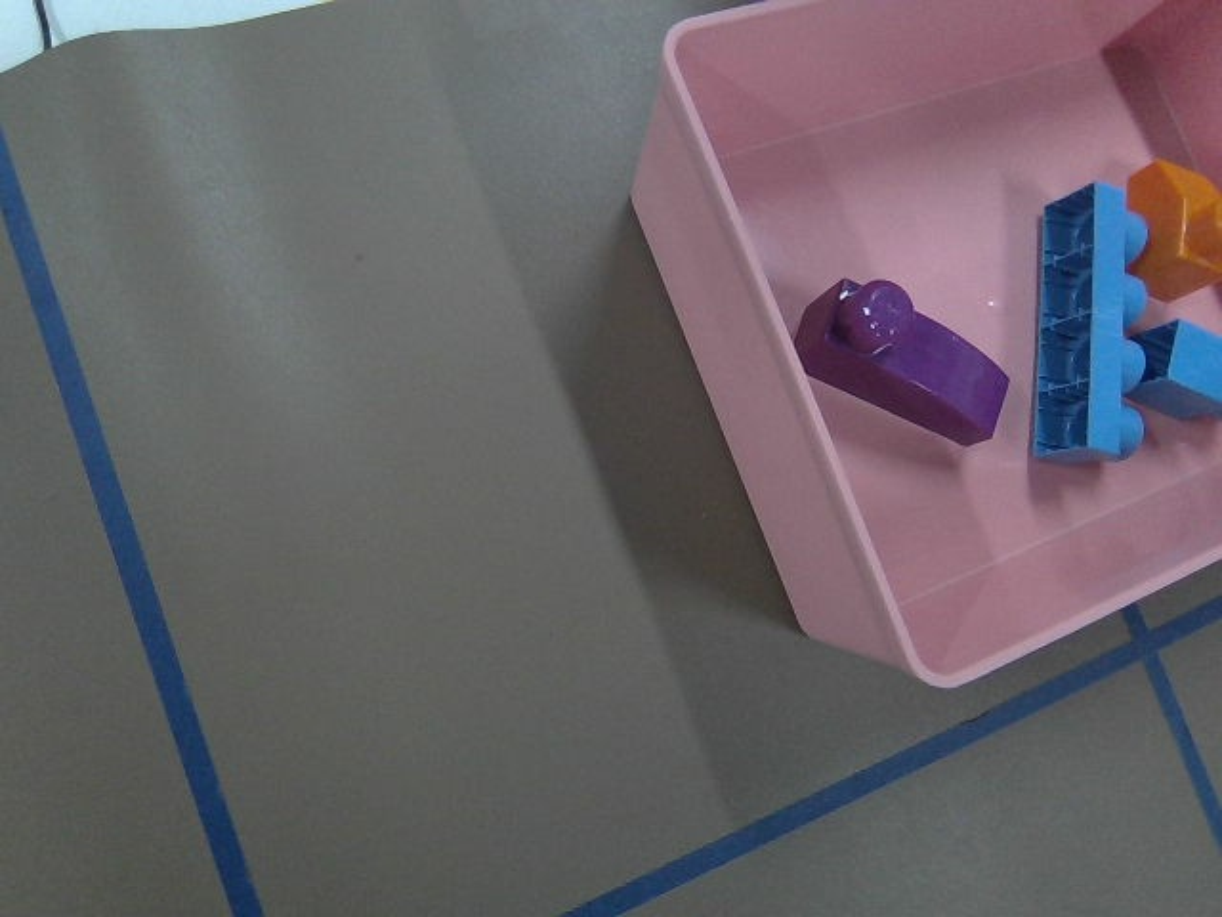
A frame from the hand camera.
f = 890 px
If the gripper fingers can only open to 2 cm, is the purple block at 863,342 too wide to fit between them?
Yes.

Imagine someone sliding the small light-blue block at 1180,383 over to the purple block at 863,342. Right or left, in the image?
Left.

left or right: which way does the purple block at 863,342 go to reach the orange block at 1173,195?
Right.

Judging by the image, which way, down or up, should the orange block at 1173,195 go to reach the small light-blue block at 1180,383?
Down.

